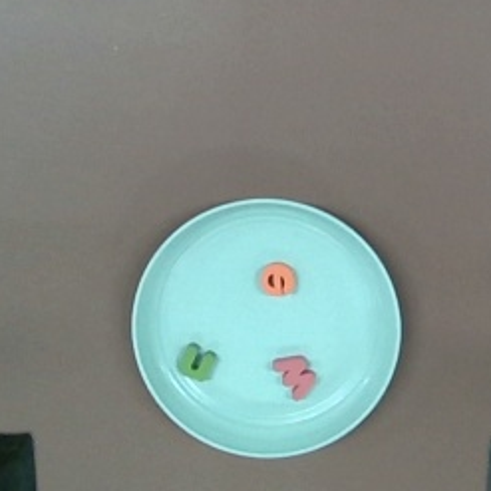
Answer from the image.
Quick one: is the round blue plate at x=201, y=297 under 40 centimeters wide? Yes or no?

Yes.

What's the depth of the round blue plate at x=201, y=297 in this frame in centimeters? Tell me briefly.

Along the camera's viewing axis, the round blue plate at x=201, y=297 is 58.4 centimeters out.

